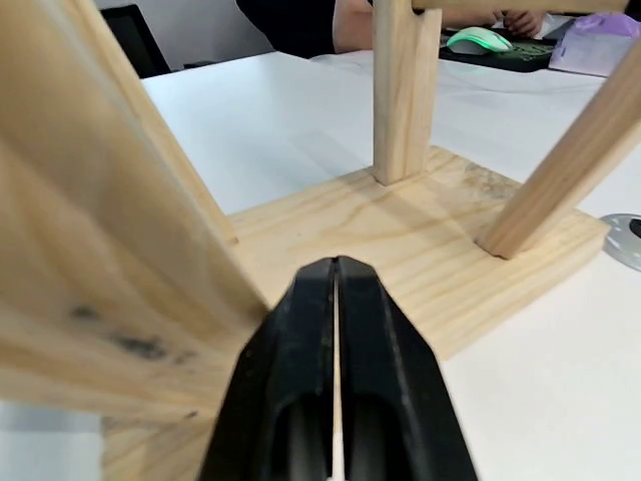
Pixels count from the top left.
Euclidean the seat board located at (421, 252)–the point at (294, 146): 20.2 centimeters
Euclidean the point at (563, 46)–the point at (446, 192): 46.4 centimeters
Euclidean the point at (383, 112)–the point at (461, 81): 35.3 centimeters
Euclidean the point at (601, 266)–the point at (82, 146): 23.1 centimeters
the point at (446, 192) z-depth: 21.8 centimeters
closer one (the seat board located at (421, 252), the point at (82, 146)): the point at (82, 146)
